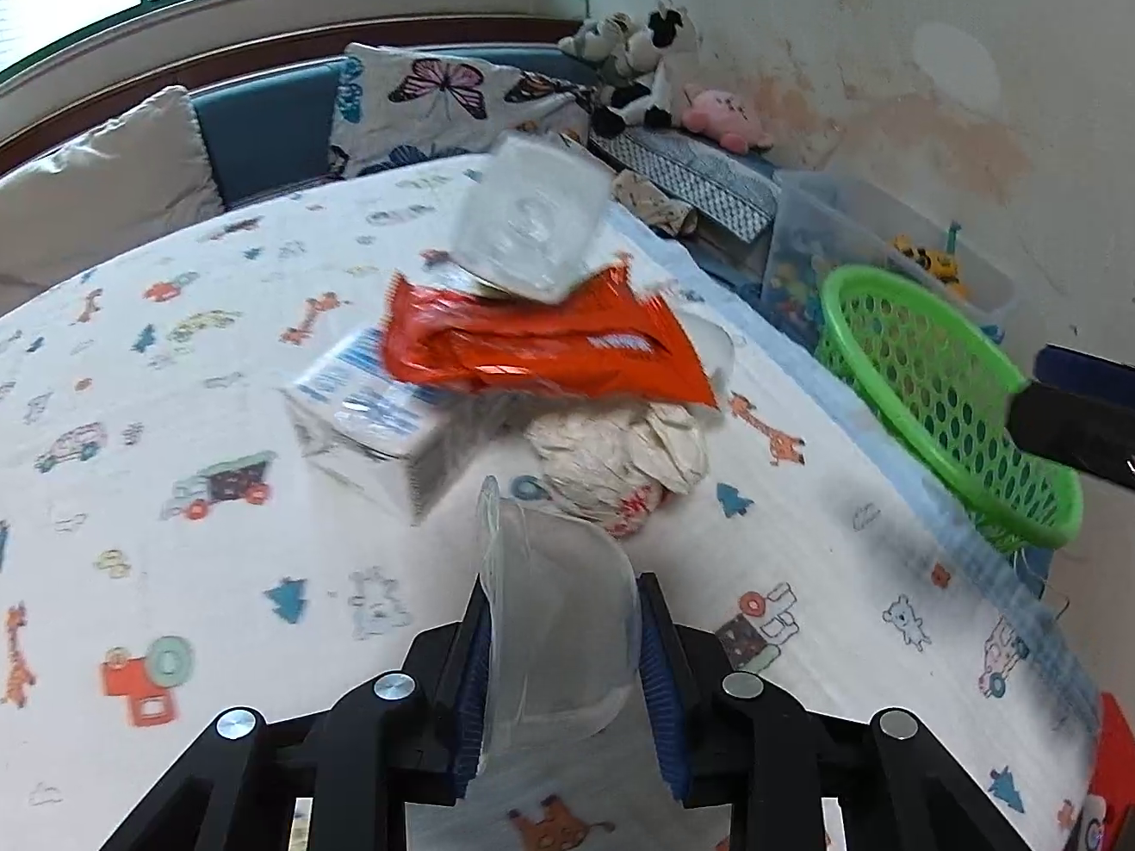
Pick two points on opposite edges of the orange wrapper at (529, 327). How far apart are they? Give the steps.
Physical size ≈ 10.6 cm
Edges: (387, 318), (687, 337)
Apparent size = √((687 - 387)² + (337 - 318)²) = 301 px
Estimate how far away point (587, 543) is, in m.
0.12
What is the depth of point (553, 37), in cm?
124.8
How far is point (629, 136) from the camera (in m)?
1.11
